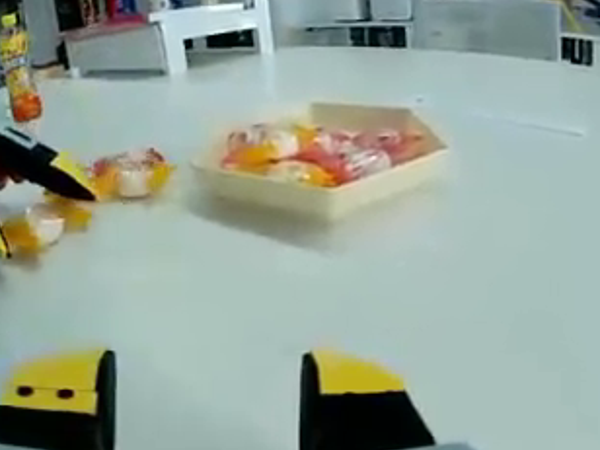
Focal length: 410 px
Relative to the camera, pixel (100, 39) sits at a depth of 1059 millimetres.
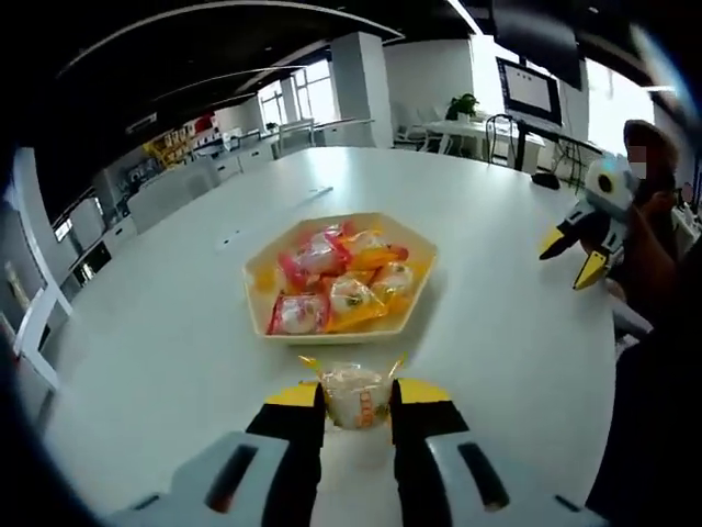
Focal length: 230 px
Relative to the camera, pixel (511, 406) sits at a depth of 124 millimetres.
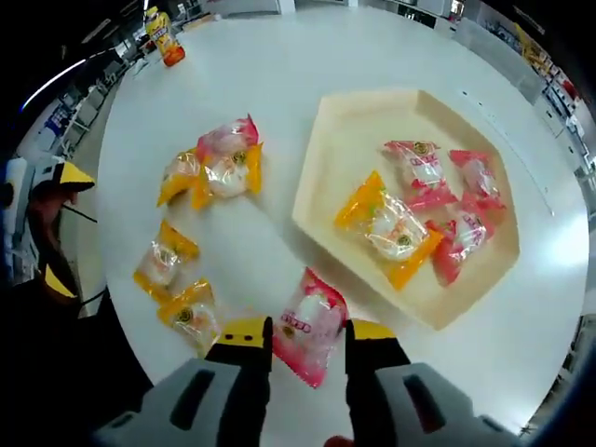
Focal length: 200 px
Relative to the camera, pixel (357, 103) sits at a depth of 151 millimetres.
